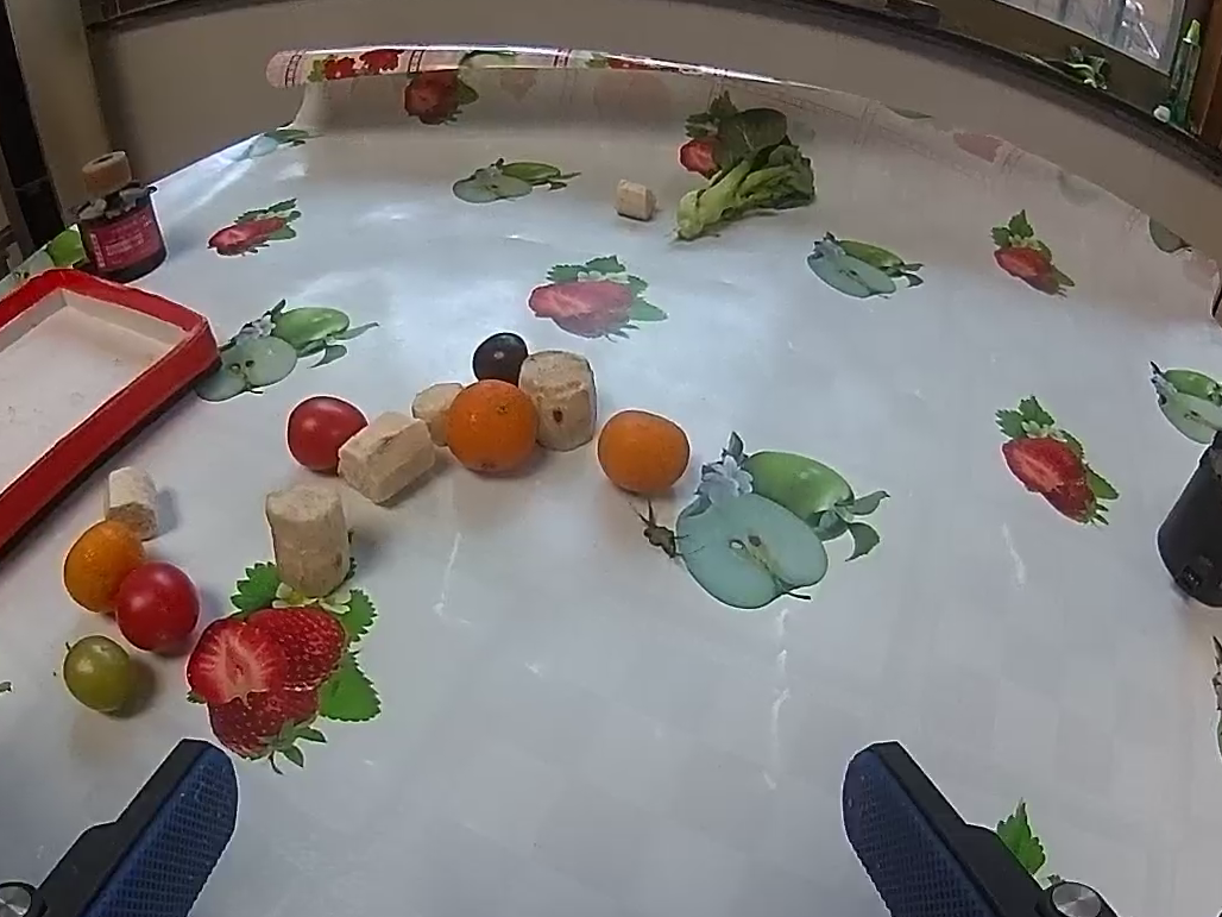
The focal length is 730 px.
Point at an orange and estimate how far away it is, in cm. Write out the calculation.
Pixel: (638, 450)
Endpoints: (598, 437), (685, 469)
Span in the image = sqrt((685 - 598)^2 + (469 - 437)^2) = 93 px
Physical span: about 3.6 cm
Distance = focal length * physical span / span in the image = 730 * 3.6 / 93 = 28.3 cm
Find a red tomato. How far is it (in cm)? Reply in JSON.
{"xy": [157, 605], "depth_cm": 23.0}
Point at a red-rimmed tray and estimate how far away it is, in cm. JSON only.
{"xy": [57, 369], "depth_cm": 36.7}
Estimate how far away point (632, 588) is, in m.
0.26
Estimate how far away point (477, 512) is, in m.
0.29
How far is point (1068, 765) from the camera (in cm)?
20.5
